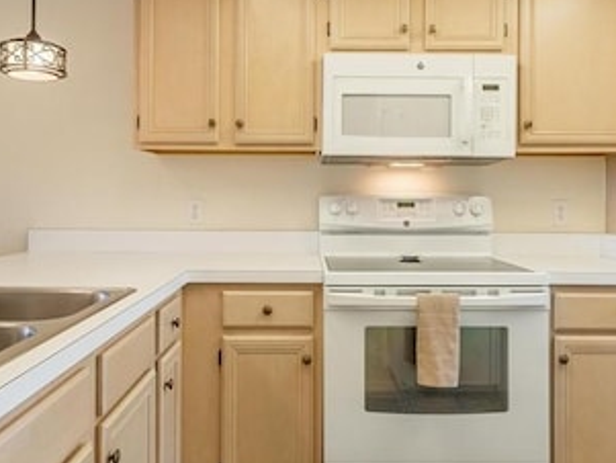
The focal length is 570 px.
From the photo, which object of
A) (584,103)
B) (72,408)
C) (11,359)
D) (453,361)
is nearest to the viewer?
(11,359)

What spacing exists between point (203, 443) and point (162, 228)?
1.01 metres

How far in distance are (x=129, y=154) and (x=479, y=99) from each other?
1584mm

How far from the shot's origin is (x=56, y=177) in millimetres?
2655

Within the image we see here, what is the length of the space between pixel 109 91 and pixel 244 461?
67.8 inches

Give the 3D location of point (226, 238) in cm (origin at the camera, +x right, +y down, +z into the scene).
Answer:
(-38, 3, 264)

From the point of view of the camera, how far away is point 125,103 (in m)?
2.64

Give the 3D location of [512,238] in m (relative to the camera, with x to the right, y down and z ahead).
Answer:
(0.94, 0.02, 2.64)

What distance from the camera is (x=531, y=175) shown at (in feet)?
8.68

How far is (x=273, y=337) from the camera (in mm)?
2065

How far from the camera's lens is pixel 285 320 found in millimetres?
2064

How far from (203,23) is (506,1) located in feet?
4.12

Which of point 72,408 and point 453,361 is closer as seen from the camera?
point 72,408

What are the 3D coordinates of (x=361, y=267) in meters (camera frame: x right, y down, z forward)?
(0.21, 0.13, 2.23)

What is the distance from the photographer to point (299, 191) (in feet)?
8.70

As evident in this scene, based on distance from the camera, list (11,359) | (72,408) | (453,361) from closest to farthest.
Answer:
(11,359) < (72,408) < (453,361)

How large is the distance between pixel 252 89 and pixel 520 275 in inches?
49.9

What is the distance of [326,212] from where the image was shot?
2553 mm

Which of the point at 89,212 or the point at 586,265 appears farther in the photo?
the point at 89,212

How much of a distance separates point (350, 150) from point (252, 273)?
63 centimetres

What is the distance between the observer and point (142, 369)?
1.57 meters

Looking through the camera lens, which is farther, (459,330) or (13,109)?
(13,109)

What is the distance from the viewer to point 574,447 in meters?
2.07
